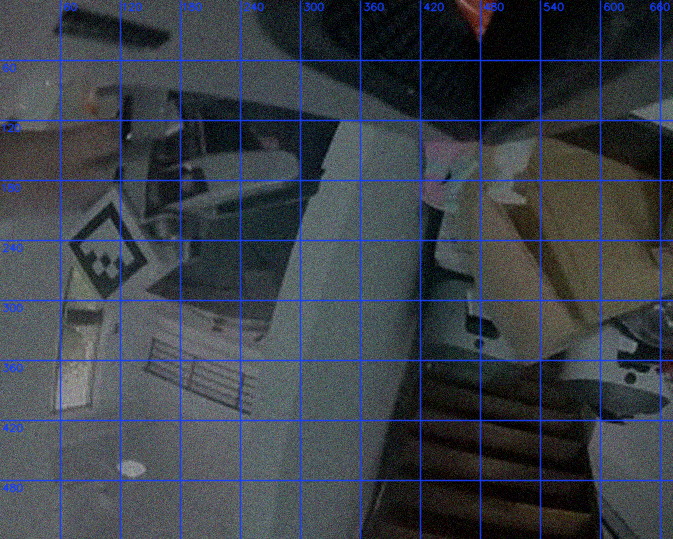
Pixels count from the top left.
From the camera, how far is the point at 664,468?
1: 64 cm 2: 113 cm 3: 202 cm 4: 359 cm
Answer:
3
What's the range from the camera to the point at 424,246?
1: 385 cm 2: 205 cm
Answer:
2
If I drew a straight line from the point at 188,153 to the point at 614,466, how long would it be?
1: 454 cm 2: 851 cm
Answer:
1
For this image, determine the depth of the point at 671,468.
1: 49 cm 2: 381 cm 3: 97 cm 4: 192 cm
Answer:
4
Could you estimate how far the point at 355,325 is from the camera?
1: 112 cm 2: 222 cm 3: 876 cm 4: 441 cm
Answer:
1
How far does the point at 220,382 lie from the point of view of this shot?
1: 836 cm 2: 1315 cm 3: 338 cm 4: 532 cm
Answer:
4
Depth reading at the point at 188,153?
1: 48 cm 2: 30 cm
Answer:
2
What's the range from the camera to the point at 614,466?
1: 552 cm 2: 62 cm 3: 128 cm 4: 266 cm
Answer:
4
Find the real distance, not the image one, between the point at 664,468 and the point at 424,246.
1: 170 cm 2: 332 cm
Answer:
2
